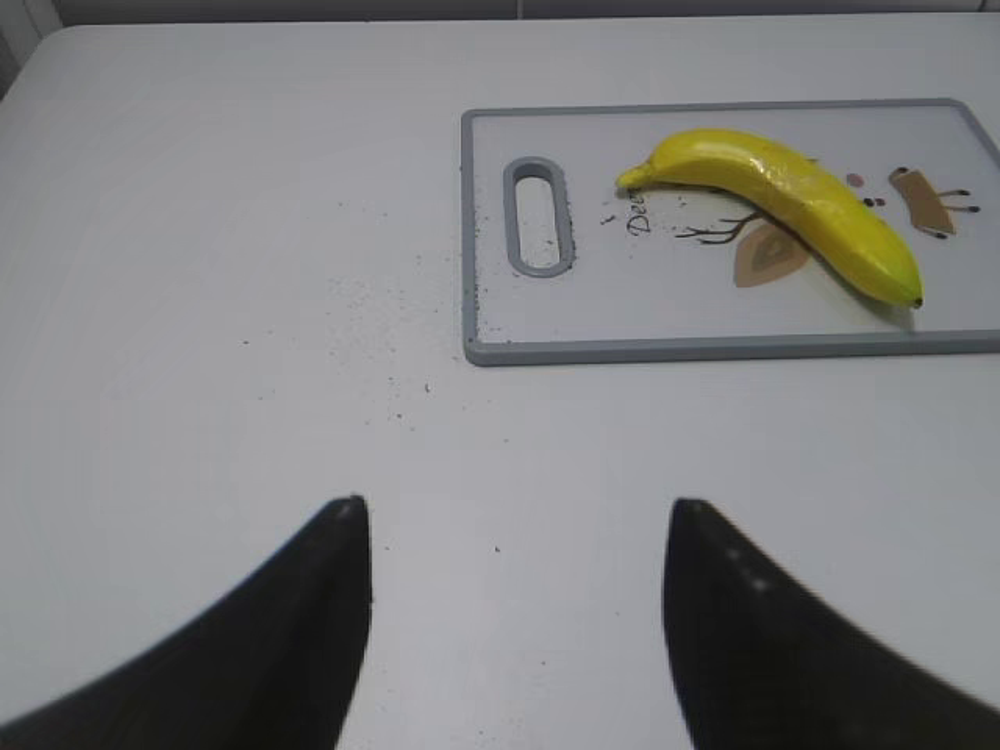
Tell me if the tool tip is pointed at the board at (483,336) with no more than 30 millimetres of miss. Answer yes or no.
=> no
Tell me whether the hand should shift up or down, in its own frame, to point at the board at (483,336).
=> In the gripper's own frame, pointing straight at the board at (483,336) requires the gripper to move down.
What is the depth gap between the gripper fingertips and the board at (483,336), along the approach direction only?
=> Only counting the approach direction, the board at (483,336) is forward of the fingertip plane by 0.297 metres.
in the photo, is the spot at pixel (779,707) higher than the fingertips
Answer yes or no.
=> No.
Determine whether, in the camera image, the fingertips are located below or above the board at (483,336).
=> In the camera image, the fingertips are below the board at (483,336).
